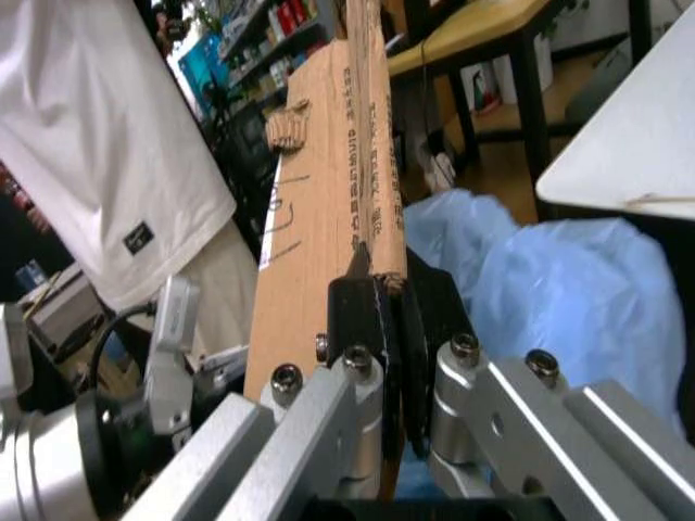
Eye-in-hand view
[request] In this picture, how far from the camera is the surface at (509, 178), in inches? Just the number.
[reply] 75.0
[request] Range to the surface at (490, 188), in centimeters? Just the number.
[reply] 192.7
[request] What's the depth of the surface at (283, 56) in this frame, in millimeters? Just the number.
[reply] 2803
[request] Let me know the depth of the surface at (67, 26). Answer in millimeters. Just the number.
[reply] 527
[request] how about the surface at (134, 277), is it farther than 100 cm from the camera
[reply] nope
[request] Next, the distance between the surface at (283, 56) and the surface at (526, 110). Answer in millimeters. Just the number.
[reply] 2234
